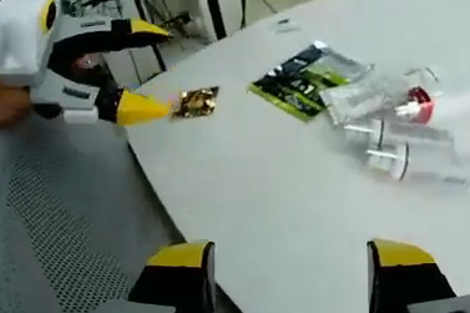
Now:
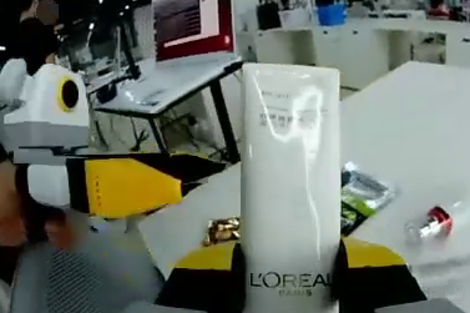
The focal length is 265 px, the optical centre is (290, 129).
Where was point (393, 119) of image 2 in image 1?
[385, 11]
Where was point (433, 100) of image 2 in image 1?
[430, 3]
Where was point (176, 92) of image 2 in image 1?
out of view
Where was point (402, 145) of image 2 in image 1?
[390, 33]
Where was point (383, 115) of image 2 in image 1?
[375, 6]
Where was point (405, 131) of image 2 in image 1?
[396, 22]
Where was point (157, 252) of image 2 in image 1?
[132, 124]
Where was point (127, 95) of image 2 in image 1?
out of view
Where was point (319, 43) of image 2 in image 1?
out of view
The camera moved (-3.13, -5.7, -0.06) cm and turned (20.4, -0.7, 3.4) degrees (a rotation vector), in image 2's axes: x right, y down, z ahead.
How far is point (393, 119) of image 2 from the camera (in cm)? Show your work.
In image 1: (385, 11)
Lens distortion: too large to triangulate
Depth ≈ 61.4 cm
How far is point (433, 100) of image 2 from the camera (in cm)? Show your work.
In image 1: (430, 3)
Lens distortion: too large to triangulate
Depth ≈ 67.8 cm
